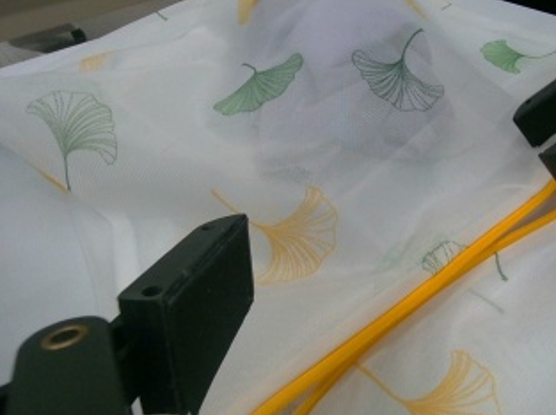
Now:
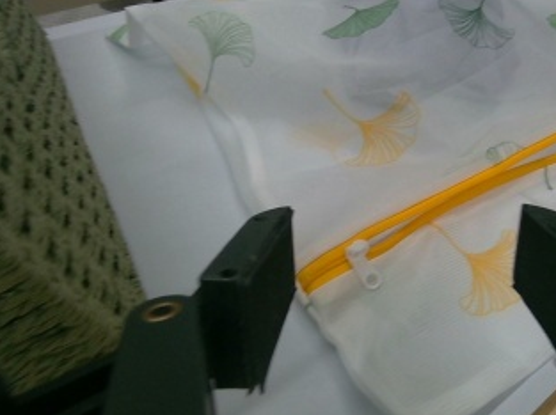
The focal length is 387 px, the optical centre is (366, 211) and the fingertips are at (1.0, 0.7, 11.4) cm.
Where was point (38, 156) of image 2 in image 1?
out of view
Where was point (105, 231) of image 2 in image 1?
out of view
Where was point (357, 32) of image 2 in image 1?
[255, 105]
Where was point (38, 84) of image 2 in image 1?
out of view
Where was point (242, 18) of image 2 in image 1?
[102, 97]
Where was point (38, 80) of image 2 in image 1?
out of view
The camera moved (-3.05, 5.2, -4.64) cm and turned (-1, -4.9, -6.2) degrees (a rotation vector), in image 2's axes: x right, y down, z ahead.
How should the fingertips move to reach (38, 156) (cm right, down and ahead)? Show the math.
Match in image 1: out of view, so can't triangulate
Depth ≈ 14.8 cm
Right of the camera ≈ -12.7 cm
Down from the camera ≈ -2.1 cm
From the fingertips = (right, down, depth) − fingertips = (-12.7, -2.1, 14.8) − (1.0, 0.7, 11.4) = (-13.7, -2.8, 3.4) cm
Between the fingers? no
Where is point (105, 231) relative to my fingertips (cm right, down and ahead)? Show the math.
Match in image 1: out of view, so can't triangulate
Depth ≈ 17.7 cm
Right of the camera ≈ -12.1 cm
Down from the camera ≈ 0.9 cm
From the fingertips = (right, down, depth) − fingertips = (-12.1, 0.9, 17.7) − (1.0, 0.7, 11.4) = (-13.1, 0.2, 6.3) cm
Between the fingers? no
